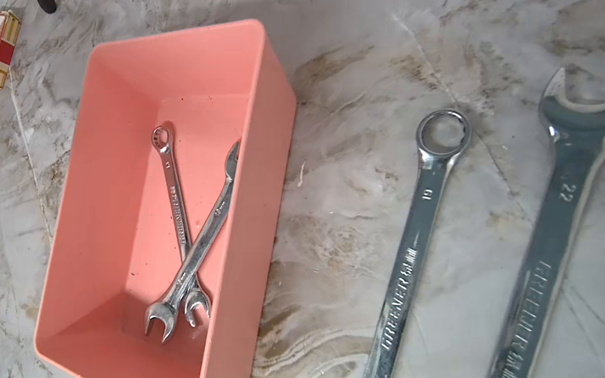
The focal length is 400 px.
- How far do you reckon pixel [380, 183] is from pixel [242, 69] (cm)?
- 12.2 centimetres
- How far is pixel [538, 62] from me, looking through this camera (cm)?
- 27.3 centimetres
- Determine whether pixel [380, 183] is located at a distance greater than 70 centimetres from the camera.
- nope
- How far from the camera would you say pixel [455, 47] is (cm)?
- 28.9 centimetres
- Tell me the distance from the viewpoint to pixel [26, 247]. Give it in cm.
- 39.7 centimetres
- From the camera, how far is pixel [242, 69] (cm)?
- 29.4 centimetres
